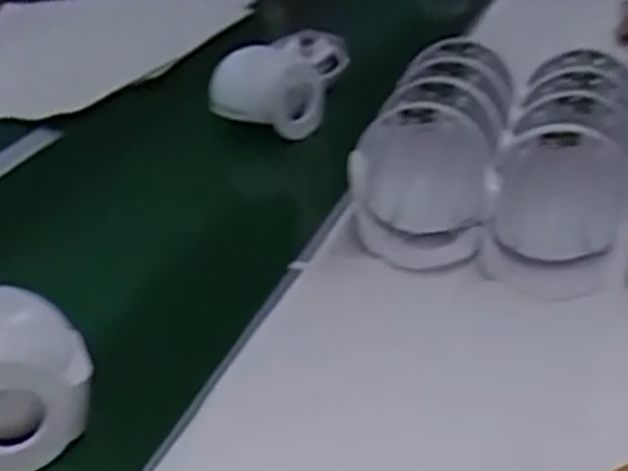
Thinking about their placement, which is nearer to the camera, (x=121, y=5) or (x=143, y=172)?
(x=143, y=172)

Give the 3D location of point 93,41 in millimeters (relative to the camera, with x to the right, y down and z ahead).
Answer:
(-345, -304, 1293)

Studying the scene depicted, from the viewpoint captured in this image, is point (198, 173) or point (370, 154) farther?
point (198, 173)

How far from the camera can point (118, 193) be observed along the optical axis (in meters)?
1.111

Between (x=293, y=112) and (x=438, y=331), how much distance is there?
0.344 m

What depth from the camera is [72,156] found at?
104.6 cm

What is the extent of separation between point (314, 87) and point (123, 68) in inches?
20.54

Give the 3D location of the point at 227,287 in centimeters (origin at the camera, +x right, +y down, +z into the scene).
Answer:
(-12.9, 7.8, 123.4)

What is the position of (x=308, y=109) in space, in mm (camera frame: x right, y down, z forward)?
(-6, -141, 935)

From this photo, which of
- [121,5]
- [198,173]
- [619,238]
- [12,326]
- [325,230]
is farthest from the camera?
[121,5]

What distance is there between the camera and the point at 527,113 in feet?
2.214

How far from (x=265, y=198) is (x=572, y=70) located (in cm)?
48.0

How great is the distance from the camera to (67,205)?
1.117 meters

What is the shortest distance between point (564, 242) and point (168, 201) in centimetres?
61.0

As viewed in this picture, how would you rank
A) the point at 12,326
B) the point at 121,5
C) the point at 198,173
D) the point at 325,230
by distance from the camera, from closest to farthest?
the point at 12,326 < the point at 325,230 < the point at 198,173 < the point at 121,5

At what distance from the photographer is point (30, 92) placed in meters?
1.452

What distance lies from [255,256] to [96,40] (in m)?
0.436

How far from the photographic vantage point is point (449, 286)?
0.677 meters

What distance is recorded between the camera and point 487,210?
0.648 meters

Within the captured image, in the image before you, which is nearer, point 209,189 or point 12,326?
point 12,326

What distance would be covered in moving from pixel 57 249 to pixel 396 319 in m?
0.631

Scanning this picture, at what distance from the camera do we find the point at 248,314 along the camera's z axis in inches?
49.78

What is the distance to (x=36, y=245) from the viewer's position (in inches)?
44.90
